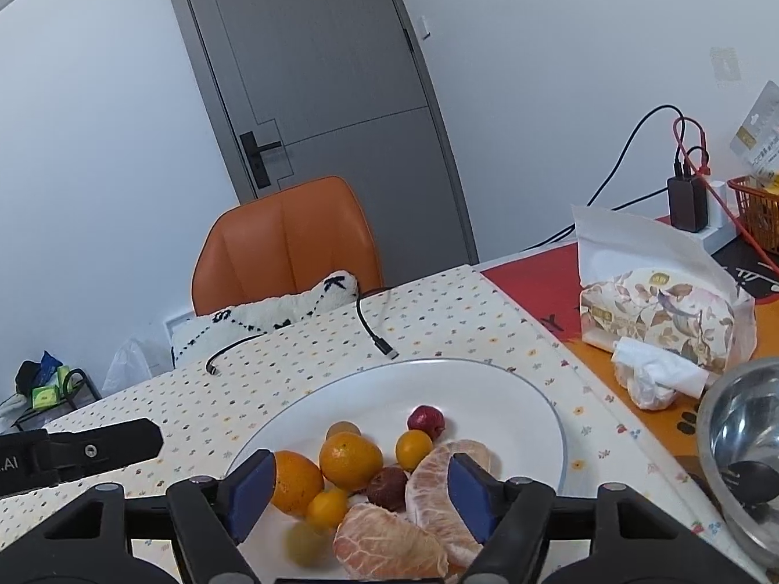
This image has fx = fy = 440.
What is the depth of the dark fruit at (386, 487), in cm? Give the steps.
Actual span ≈ 2.2 cm
Opposite edges: (367, 486), (405, 489)
Span in pixels = √((405 − 367)² + (489 − 486)²) = 38 px
Distance from the camera = focal length × actual span / span in pixels = 440 × 2.2 / 38 = 25.5 cm
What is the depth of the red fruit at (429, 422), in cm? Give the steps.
Actual span ≈ 2.4 cm
Opposite edges: (412, 413), (443, 429)
Span in pixels = √((443 − 412)² + (429 − 413)²) = 35 px
Distance from the camera = focal length × actual span / span in pixels = 440 × 2.4 / 35 = 30.2 cm
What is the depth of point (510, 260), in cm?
56.5
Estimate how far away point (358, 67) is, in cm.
145.2
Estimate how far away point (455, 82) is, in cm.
132.4
